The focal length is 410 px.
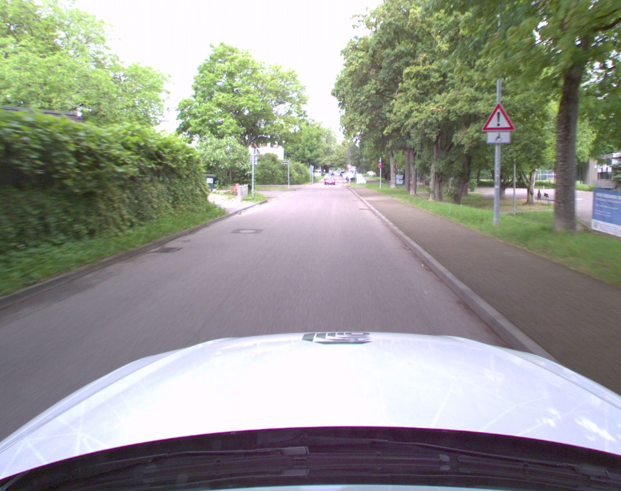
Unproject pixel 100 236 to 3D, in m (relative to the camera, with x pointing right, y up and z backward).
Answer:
(-4.01, 0.22, -8.22)

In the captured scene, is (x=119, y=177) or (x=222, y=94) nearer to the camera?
(x=119, y=177)

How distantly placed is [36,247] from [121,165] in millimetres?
2333

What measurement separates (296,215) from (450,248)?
8.74 metres

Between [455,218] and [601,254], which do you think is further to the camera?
[455,218]

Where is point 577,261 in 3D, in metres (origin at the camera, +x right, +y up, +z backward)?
(4.15, -0.23, -6.35)

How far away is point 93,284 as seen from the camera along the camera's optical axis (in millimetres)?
6262

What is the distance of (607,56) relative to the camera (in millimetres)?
7777

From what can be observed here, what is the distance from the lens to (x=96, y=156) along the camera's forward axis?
866cm

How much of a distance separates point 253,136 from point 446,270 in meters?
39.3

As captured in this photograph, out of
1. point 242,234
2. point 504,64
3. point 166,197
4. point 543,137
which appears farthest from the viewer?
point 543,137

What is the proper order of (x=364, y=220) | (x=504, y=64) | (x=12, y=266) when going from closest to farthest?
(x=12, y=266), (x=504, y=64), (x=364, y=220)

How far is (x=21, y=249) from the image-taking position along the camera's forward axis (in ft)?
21.2

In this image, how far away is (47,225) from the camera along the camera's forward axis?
7.24m

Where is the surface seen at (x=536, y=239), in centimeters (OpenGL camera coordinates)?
(442, 14, -792)

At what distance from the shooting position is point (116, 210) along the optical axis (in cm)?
918

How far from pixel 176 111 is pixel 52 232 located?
32446 mm

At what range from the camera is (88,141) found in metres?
7.88

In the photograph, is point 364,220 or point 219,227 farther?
point 364,220

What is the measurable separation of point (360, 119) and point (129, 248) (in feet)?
61.9

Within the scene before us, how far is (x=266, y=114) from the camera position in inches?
1497

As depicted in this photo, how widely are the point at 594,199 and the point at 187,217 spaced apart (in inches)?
646

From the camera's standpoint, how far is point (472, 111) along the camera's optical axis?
1599 centimetres
